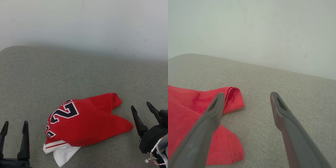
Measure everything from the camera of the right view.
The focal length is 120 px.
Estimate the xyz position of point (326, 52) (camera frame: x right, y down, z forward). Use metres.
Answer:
(0.269, -0.114, 0.418)

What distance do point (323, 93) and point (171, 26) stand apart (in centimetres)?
91.8

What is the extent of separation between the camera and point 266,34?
0.487 meters

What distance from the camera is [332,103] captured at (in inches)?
8.83

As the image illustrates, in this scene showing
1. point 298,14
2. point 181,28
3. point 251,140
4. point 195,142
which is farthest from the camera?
point 181,28

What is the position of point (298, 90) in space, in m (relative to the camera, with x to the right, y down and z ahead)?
(0.108, 0.015, 0.263)

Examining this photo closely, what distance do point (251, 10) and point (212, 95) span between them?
1.320 ft

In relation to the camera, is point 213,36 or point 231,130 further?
point 213,36

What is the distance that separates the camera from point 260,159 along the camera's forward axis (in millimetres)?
150

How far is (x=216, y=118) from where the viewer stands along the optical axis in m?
0.086

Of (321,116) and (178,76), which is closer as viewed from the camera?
(321,116)

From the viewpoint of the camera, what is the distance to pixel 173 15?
68.2 cm

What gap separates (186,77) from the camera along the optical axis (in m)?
0.338

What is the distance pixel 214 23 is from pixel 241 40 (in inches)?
6.50

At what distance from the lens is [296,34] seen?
435 millimetres

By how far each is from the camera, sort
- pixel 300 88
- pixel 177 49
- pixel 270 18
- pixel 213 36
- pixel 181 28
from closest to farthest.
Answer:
pixel 300 88 → pixel 270 18 → pixel 213 36 → pixel 181 28 → pixel 177 49

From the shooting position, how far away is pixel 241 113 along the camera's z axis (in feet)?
0.702

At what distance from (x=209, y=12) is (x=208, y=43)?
157 mm

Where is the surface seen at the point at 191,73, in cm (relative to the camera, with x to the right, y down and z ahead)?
(-18.9, -3.4, 35.8)

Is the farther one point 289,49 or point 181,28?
point 181,28

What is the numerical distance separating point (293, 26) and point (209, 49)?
1.553ft

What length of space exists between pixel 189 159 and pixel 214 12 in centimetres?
63.5

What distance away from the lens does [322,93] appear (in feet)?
0.831
